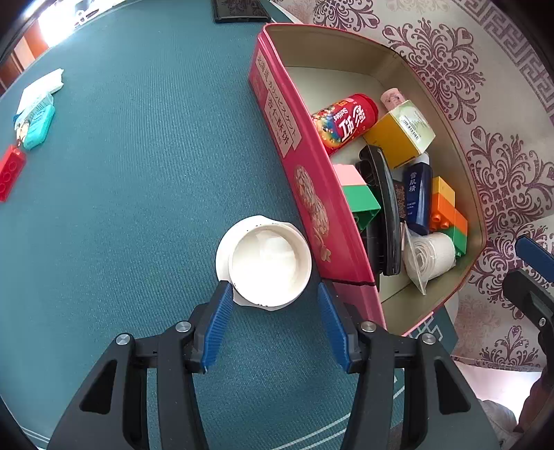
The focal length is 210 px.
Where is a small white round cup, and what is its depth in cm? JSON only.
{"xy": [265, 265], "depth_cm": 12.0}
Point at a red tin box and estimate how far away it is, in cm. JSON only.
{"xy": [312, 180], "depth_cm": 11.1}
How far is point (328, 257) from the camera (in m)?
0.121
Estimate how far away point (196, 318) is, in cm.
7.8
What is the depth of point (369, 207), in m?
0.113
